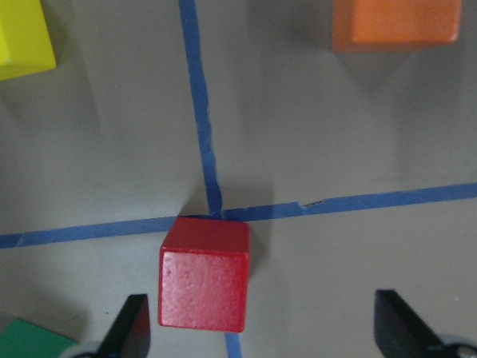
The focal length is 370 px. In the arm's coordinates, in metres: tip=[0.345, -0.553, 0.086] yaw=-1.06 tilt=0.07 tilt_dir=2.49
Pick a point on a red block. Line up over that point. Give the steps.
Red block: at (204, 258)
Going straight down, the gripper lands at: (257, 234)
Error right in the picture ≈ -0.029 m
Error up in the picture ≈ 0.002 m
Picture right, in the arm's axes = (cos(yaw), sin(yaw)) = (cos(-1.06), sin(-1.06)) = (0.489, -0.872)
Picture up, in the arm's axes = (-sin(yaw), cos(yaw)) = (0.872, 0.489)
Move = error right × picture right + error up × picture up = -0.029 × (0.489, -0.872) + 0.002 × (0.872, 0.489) = (-0.012, 0.026) m
Goal = tip + move = (0.345, -0.553) + (-0.012, 0.026) = (0.333, -0.527) m
Length of the move = √((-0.012)² + 0.026²) = 0.029 m
Lined up before the move (within 0.02 m)? 0.029 ≥ 0.02, so no
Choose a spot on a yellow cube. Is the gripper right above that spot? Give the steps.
Yellow cube: at (12, 42)
Going straight down, the gripper lands at: (257, 234)
Error right in the picture ≈ -0.123 m
Error up in the picture ≈ 0.118 m
Picture right, in the arm's axes = (cos(yaw), sin(yaw)) = (cos(-1.06), sin(-1.06)) = (0.489, -0.872)
Picture up, in the arm's axes = (-sin(yaw), cos(yaw)) = (0.872, 0.489)
Move = error right × picture right + error up × picture up = -0.123 × (0.489, -0.872) + 0.118 × (0.872, 0.489) = (0.043, 0.165) m
Goal = tip + move = (0.345, -0.553) + (0.043, 0.165) = (0.388, -0.388) m
Length of the move = √(0.043² + 0.165²) = 0.171 m
Lined up (within 0.02 m)? 0.171 ≥ 0.02, so no
